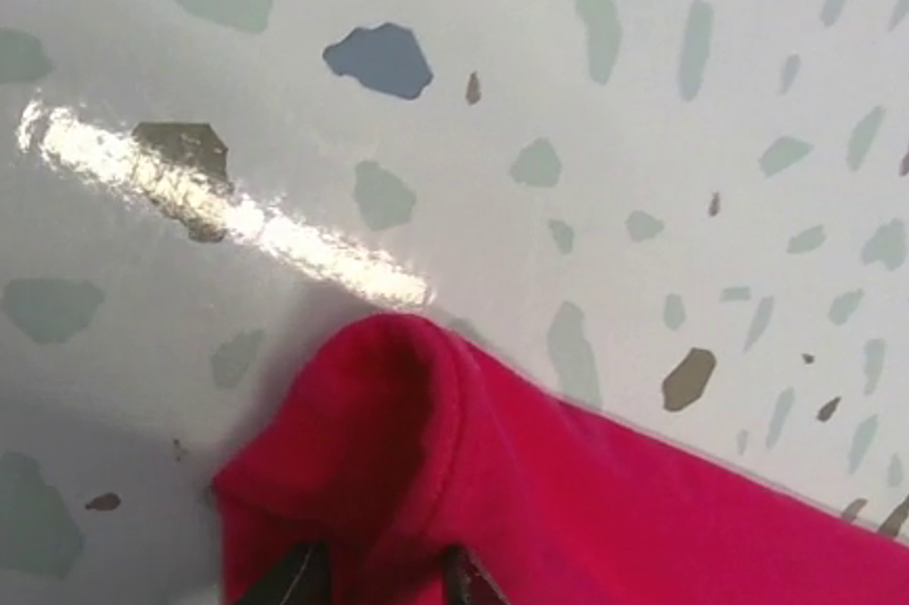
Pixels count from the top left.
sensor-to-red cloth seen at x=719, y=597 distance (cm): 23.4
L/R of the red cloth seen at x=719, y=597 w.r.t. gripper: right
